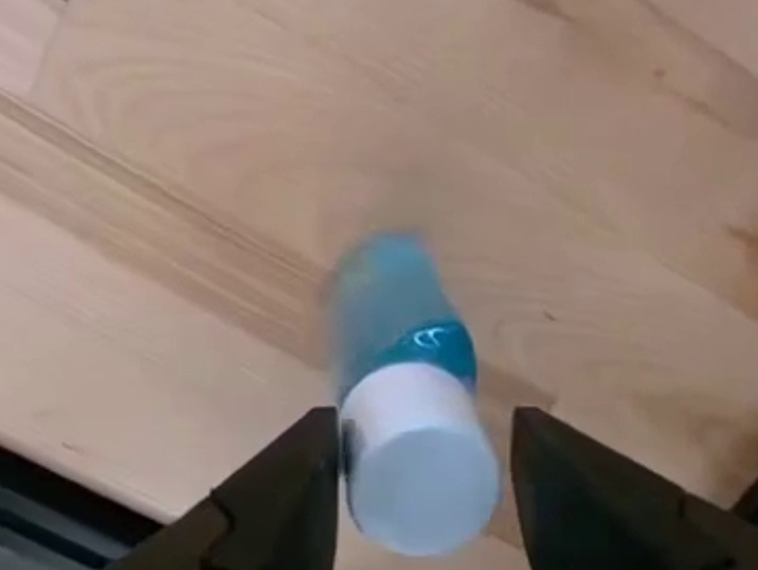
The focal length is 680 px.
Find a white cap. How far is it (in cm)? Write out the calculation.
Pixel: (421, 464)
Opposite edges: (412, 362), (429, 554)
Apparent size = √((429 − 412)² + (554 − 362)²) = 193 px
Actual size ≈ 2.8 cm
Distance = focal length × actual size ÷ apparent size = 680 × 2.8 ÷ 193 = 9.9 cm
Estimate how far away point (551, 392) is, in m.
0.189
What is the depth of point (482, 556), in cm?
20.8
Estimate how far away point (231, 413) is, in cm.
19.2
